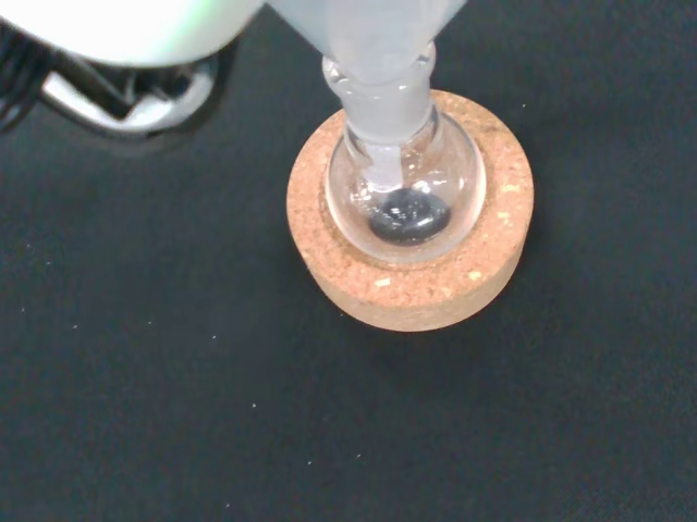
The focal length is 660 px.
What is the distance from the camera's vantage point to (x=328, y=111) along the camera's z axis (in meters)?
0.259

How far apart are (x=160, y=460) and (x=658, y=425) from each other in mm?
156

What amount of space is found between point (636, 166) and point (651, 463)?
100mm

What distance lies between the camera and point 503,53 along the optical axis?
258mm

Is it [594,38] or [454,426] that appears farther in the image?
[594,38]

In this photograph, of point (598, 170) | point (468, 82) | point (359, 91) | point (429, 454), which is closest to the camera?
point (359, 91)

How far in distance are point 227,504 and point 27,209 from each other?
0.458ft

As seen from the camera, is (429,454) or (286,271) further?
(286,271)

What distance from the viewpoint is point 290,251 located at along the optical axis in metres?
0.239

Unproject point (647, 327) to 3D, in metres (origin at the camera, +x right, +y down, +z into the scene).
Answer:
(0.094, 0.021, 0.212)

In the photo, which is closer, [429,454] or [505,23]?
[429,454]

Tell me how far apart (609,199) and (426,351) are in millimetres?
82

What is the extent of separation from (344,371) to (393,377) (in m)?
0.016

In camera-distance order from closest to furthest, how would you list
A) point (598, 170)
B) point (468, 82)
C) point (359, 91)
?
point (359, 91), point (598, 170), point (468, 82)

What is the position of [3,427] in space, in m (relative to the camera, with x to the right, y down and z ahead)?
(-0.119, 0.057, 0.229)

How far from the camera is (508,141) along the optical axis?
21.6 centimetres

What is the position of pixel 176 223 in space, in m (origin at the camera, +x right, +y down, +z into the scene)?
(-0.065, -0.014, 0.250)

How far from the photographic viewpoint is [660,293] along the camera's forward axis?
21.6 centimetres

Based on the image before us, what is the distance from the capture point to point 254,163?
0.837 ft

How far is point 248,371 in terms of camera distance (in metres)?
0.225

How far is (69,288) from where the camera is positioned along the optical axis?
0.246 metres

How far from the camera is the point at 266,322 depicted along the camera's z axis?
0.230 m

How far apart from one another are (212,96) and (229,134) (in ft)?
0.066
